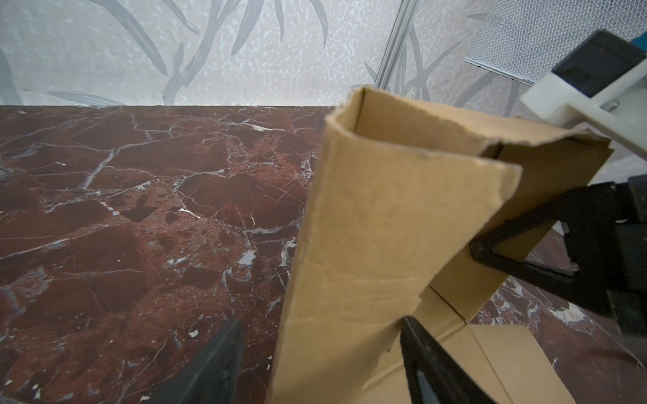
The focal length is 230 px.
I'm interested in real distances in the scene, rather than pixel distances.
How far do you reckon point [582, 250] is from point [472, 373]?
11.2 centimetres
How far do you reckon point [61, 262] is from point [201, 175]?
15.9 centimetres
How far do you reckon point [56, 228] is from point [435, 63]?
79.9 centimetres
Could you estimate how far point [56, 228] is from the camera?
21.7 centimetres
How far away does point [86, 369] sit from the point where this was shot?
15.4 centimetres
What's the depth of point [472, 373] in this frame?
17.4 centimetres
